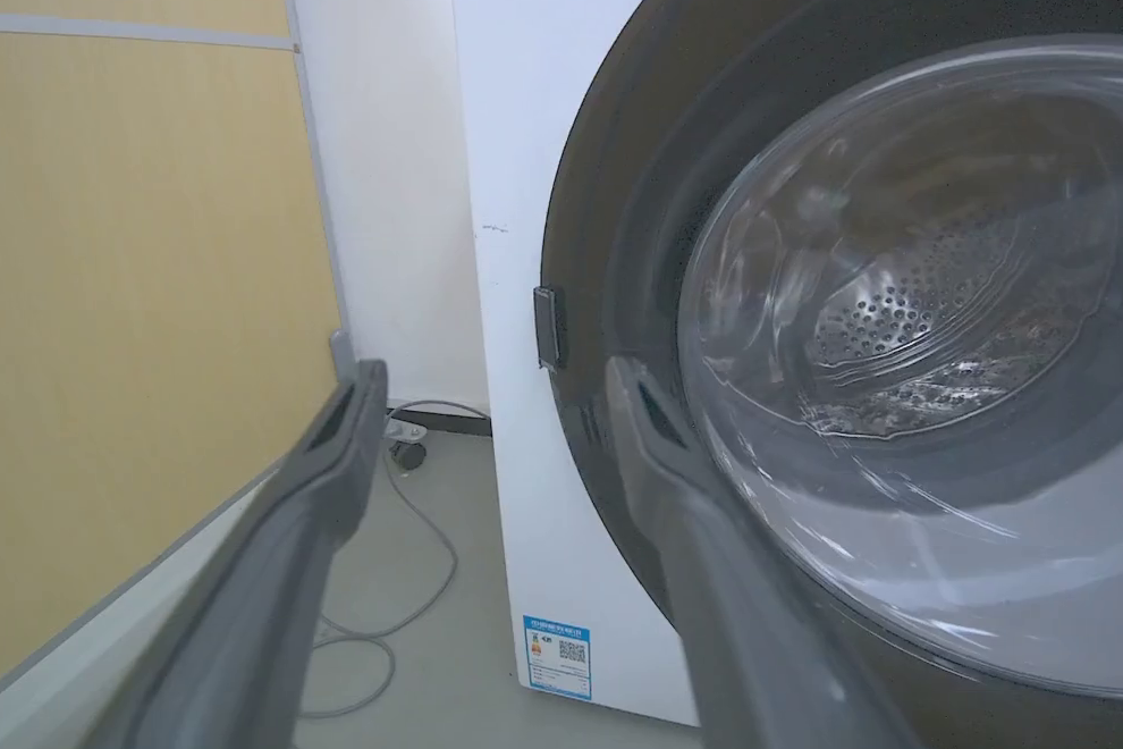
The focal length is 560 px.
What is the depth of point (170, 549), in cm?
82.4
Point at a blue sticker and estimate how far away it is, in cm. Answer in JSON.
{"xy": [556, 642], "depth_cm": 56.2}
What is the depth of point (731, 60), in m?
0.30
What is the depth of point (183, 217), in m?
0.79
